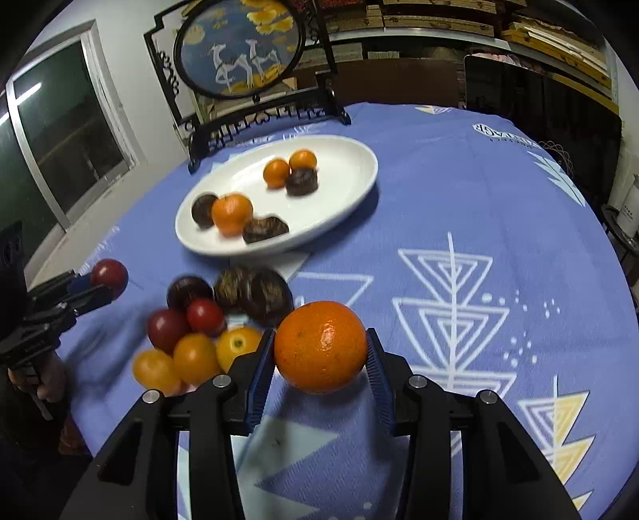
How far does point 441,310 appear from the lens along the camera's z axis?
0.160m

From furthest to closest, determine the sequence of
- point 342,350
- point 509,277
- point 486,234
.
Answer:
point 486,234 → point 509,277 → point 342,350

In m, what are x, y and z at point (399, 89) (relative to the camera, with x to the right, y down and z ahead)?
(0.373, -0.881, 0.896)

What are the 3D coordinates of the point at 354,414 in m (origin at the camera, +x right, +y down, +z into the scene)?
(0.020, 0.083, 0.127)

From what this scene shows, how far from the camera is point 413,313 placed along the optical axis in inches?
6.46

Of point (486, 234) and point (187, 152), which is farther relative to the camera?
point (187, 152)

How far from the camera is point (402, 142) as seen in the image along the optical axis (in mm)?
359

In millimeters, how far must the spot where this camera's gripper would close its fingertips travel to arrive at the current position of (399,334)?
58

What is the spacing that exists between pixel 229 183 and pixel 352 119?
1.165ft

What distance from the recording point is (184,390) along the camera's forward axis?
0.147m

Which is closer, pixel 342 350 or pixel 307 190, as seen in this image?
pixel 342 350

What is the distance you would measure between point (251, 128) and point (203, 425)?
62.4 cm

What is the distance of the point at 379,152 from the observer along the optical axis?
0.348 metres

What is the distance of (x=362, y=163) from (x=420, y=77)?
1027mm

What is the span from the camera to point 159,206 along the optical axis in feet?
1.302

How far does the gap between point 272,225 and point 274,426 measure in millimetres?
165

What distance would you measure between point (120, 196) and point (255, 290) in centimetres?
137.7

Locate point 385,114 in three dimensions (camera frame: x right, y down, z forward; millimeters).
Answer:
(156, -386, 495)

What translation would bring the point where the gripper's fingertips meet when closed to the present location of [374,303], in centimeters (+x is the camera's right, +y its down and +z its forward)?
(3.7, -1.4, 4.8)

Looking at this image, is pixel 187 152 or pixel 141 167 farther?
pixel 187 152

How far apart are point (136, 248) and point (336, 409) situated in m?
0.374

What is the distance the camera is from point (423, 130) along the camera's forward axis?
1.264ft

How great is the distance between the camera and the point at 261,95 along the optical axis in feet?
1.489

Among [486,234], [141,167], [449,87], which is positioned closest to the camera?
[486,234]

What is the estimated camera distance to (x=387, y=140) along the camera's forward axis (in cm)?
37.5

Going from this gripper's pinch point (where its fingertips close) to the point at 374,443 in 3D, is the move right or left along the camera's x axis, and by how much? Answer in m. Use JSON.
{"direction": "right", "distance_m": 0.029}

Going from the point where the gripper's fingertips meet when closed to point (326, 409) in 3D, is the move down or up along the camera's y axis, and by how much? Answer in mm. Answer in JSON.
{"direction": "down", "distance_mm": 46}
